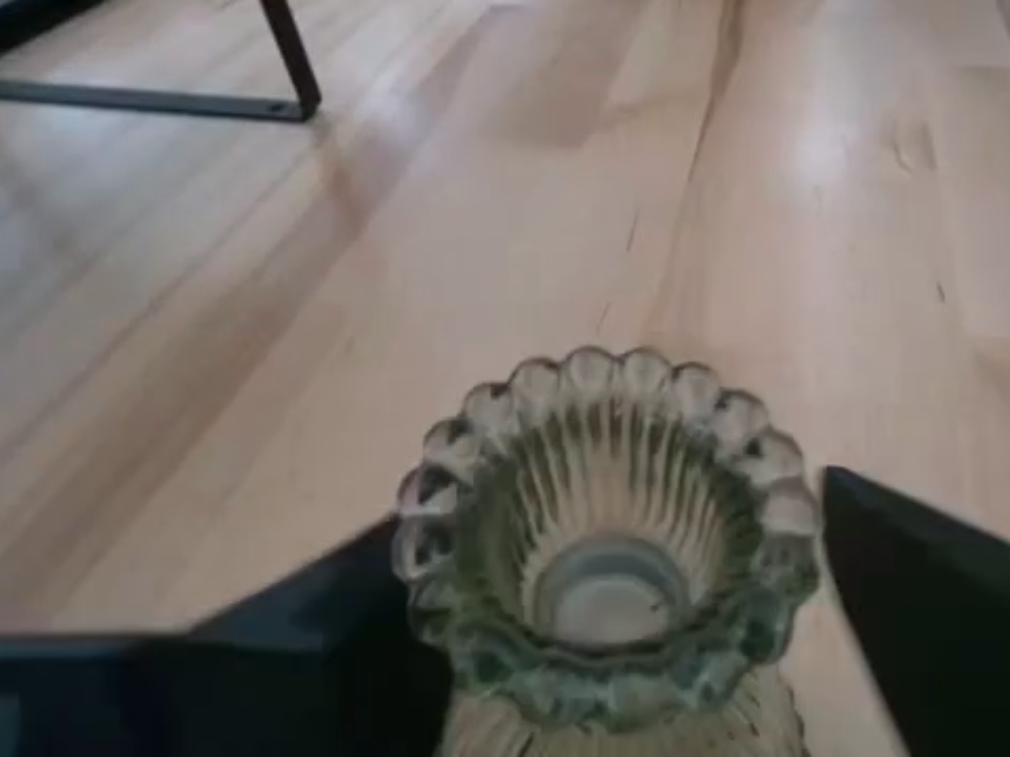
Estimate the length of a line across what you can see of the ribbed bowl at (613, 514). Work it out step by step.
True span ≈ 3.9 cm
Edge pixels: (396, 540), (815, 540)
Span in pixels = 815 − 396 = 419 px
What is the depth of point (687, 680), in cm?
6.2
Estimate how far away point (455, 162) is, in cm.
28.0
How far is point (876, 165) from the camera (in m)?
0.266
